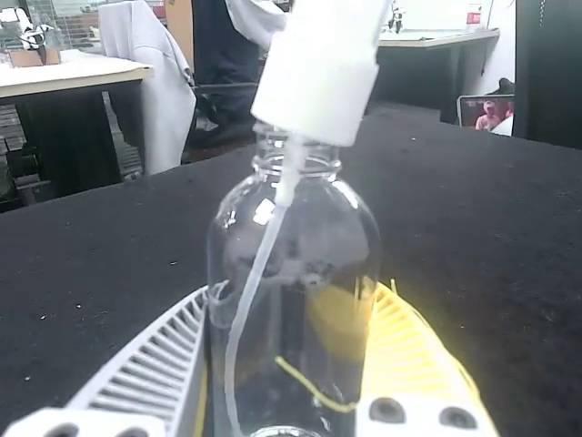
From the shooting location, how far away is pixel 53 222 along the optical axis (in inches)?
12.64

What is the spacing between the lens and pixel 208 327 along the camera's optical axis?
104mm

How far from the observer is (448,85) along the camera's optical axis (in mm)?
2705

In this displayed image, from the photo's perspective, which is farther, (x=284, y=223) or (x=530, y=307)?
(x=530, y=307)

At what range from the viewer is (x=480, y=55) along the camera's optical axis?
2.635 m

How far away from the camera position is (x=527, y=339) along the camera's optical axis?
0.193 meters

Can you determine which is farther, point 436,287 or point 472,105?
point 472,105

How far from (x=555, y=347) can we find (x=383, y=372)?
144 millimetres

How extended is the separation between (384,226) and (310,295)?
21.3 cm

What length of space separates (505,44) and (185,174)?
277.9cm

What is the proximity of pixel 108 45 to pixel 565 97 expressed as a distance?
5.302ft

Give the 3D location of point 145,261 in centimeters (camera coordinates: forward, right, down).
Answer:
(26.5, -8.6, 3.1)

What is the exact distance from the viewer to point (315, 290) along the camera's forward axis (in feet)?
0.295

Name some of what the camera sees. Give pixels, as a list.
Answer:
- upright clear bottle (291, 255)

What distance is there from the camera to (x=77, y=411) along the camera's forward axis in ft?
0.237

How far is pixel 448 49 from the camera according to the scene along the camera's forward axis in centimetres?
260.1

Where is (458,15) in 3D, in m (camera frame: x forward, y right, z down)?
(2.630, 1.129, -1.251)

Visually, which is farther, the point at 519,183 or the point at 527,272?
the point at 519,183
